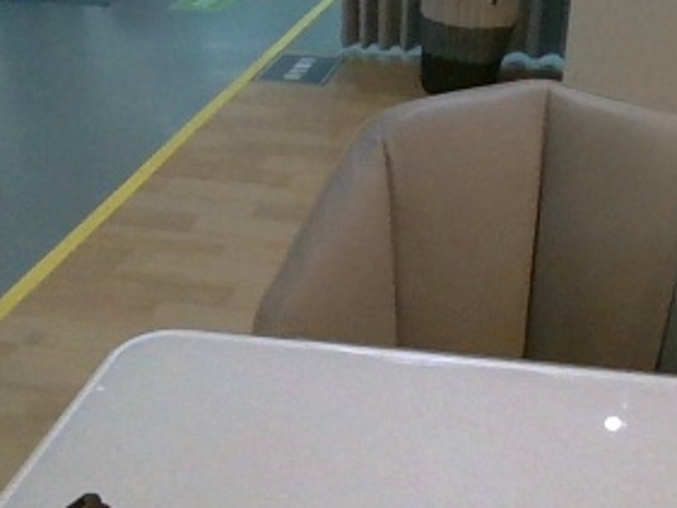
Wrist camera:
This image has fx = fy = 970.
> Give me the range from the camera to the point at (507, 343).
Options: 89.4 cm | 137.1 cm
89.4 cm
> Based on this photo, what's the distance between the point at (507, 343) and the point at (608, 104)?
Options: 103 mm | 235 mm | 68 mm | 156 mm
235 mm
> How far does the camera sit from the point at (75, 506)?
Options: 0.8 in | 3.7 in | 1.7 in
3.7 in
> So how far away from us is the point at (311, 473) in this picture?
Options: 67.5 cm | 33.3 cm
67.5 cm
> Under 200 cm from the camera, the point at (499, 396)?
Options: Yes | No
Yes
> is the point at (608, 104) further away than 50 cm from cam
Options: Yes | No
Yes
